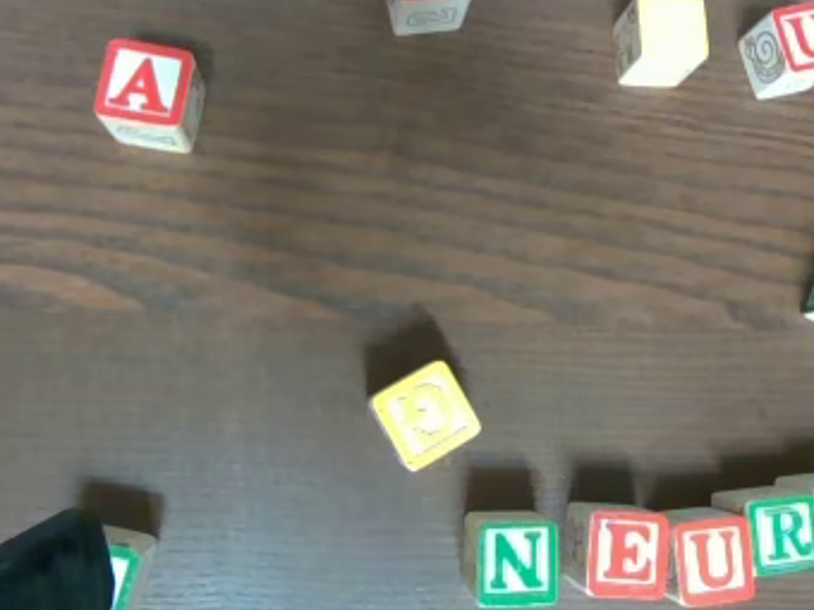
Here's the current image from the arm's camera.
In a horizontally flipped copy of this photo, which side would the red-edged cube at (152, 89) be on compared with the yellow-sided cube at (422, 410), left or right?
Right
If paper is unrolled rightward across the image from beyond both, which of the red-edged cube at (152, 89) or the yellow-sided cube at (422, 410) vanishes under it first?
The red-edged cube
